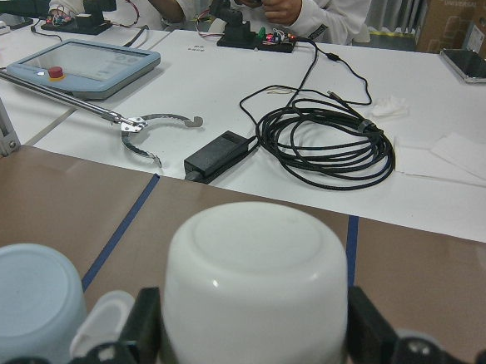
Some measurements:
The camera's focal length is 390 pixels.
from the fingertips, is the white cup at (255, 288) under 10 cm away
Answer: Yes.
